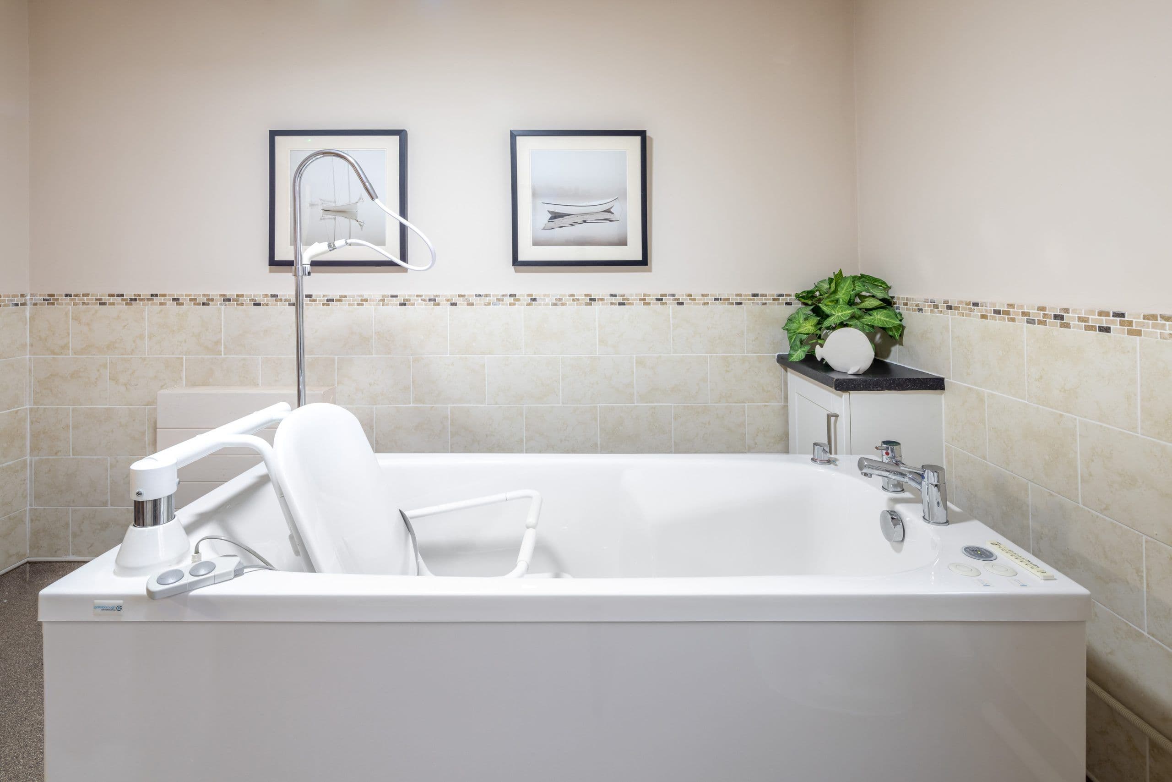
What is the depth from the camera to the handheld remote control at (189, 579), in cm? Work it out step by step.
Opposite edges: (146, 589), (244, 563)
Physical size across the view: about 16.5 cm
Size in pixels = sqrt((244 - 146)^2 + (589 - 563)^2) = 101 px
Focal length: about 660 px
Distance = focal length * physical size / size in pixels = 660 * 16.5 / 101 = 107.8 cm
